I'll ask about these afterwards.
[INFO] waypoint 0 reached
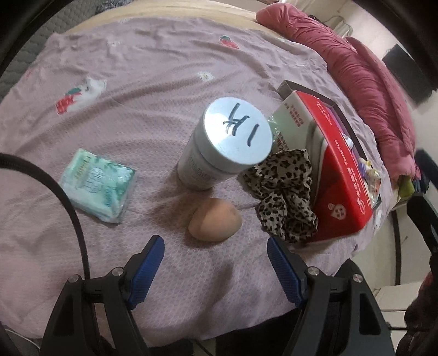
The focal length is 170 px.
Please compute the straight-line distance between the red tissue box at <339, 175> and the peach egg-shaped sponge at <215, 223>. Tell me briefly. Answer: About 133 millimetres, straight-line.
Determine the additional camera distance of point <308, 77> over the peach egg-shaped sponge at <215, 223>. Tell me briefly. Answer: Roughly 251 millimetres.
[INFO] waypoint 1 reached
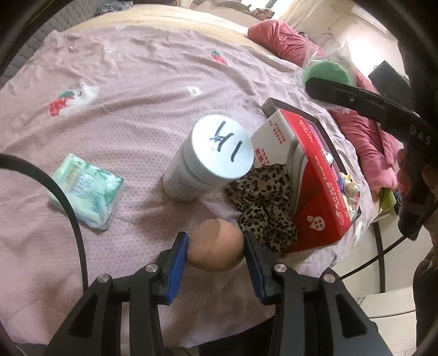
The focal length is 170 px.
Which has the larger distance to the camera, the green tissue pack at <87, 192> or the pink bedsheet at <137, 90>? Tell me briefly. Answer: The pink bedsheet is the more distant one.
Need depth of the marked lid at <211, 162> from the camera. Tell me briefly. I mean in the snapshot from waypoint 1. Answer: Its depth is about 101 millimetres.
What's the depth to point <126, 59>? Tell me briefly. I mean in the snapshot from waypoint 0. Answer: 215 millimetres, roughly.
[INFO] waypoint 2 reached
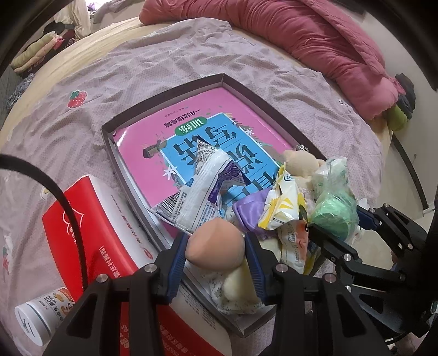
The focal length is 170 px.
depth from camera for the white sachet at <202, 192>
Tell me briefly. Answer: Approximately 140 millimetres.
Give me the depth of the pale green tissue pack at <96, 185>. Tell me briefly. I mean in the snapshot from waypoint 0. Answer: The depth is 121 millimetres.
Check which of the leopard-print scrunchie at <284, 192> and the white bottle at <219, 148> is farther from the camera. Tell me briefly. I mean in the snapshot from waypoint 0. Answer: It would be the leopard-print scrunchie.
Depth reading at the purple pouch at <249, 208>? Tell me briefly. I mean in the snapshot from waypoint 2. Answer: Around 139 millimetres.
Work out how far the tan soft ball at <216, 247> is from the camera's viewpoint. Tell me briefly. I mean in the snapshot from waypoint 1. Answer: Depth: 96 millimetres.
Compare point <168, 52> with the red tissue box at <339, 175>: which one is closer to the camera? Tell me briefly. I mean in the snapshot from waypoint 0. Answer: That's the red tissue box at <339, 175>.
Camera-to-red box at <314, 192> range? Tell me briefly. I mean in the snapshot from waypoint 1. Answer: Around 162 millimetres.
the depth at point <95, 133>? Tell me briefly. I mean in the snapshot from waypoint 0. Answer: It's roughly 153 millimetres from the lens.
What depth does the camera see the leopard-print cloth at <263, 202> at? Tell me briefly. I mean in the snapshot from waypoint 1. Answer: About 193 millimetres.
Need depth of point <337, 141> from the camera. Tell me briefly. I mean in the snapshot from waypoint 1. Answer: Depth: 464 millimetres.
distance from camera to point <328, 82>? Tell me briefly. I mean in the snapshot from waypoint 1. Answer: It's 86 millimetres away.
